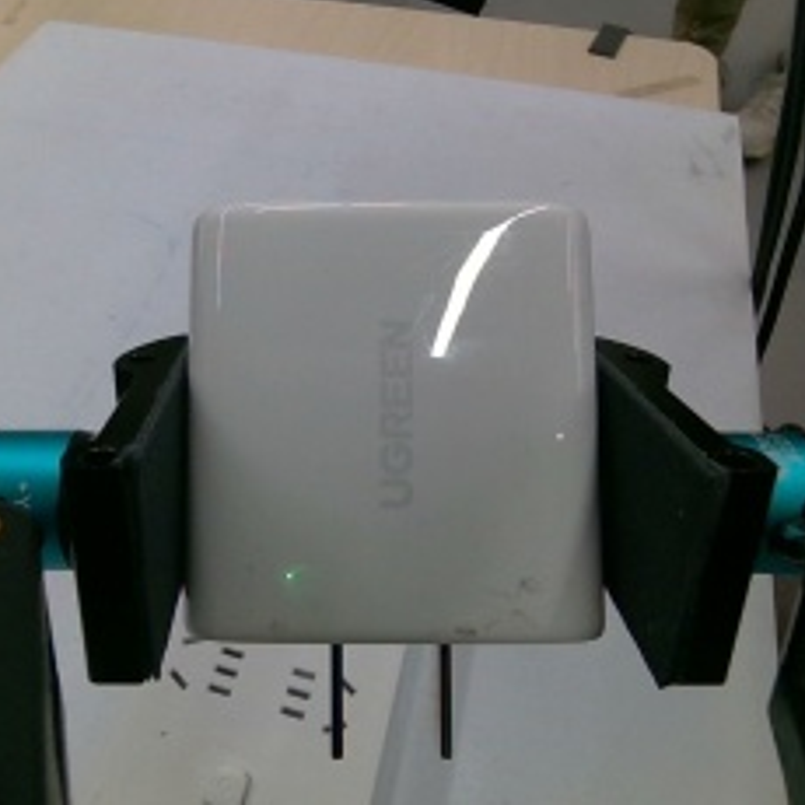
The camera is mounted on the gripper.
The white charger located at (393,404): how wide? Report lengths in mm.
44 millimeters
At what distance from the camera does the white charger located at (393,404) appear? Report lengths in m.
0.08 meters
